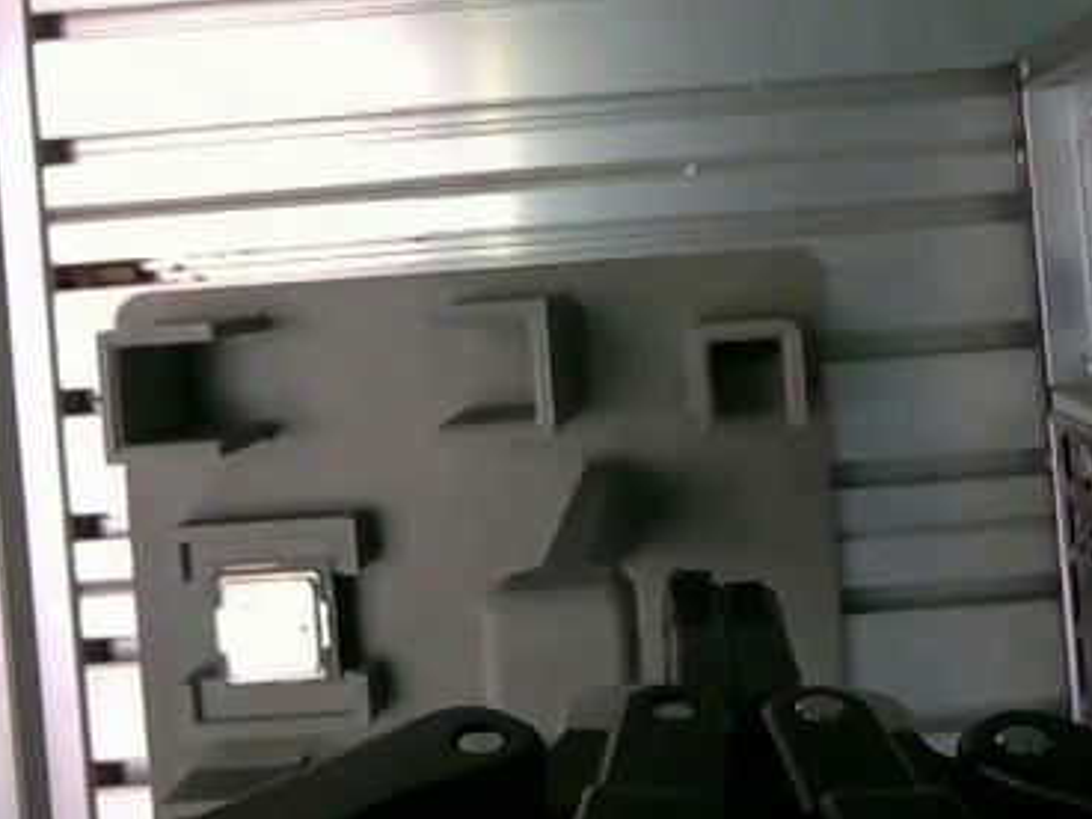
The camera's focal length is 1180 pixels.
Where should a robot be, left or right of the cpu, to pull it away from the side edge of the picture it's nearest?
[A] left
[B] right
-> B
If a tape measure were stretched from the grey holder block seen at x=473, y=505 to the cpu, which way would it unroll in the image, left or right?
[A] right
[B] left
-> B
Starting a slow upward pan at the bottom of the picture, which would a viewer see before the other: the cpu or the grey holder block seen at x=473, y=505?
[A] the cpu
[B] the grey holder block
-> A
